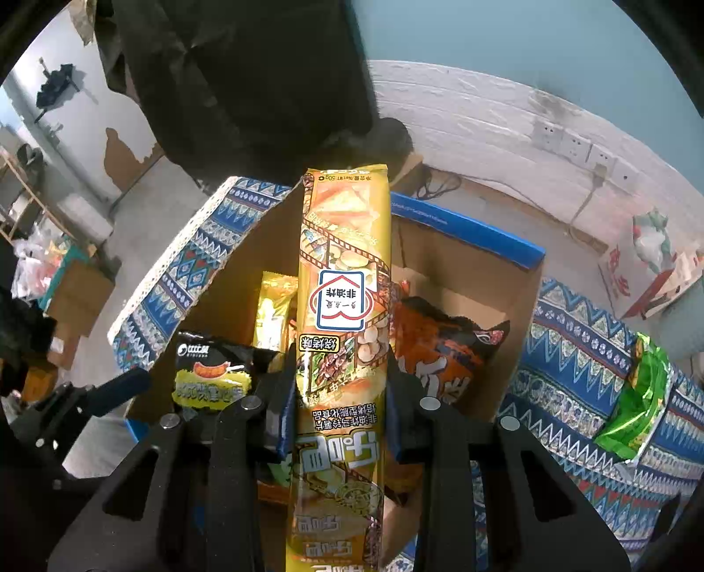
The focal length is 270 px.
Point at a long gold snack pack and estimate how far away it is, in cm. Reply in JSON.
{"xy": [335, 505], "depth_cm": 7.8}
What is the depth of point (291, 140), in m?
0.606
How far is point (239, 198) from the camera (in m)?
0.445
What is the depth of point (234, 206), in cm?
44.4
